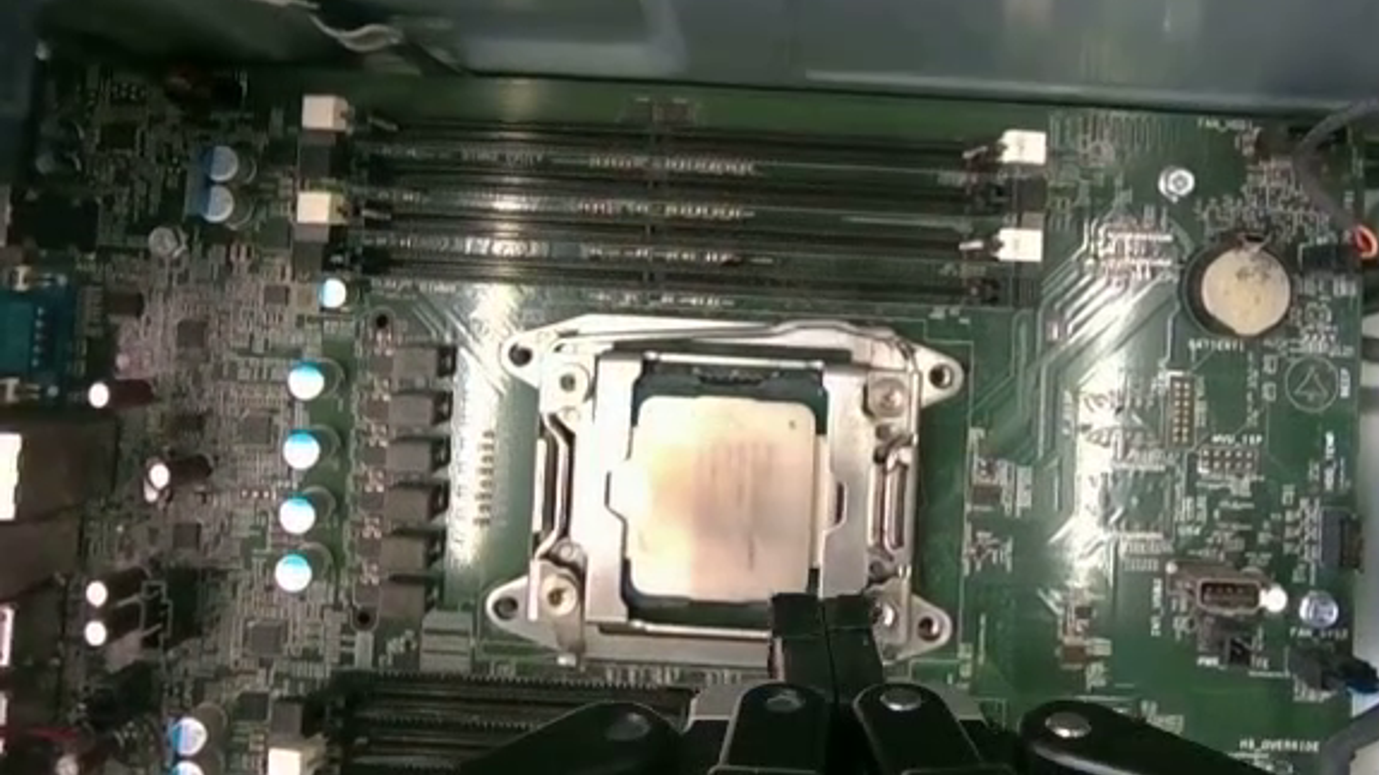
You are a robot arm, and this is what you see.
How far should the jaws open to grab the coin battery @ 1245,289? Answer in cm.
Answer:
2.3 cm
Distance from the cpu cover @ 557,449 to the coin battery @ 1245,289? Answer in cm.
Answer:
15.6 cm
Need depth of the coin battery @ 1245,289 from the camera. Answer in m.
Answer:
0.210 m
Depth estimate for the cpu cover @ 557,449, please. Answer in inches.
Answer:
8.2 in
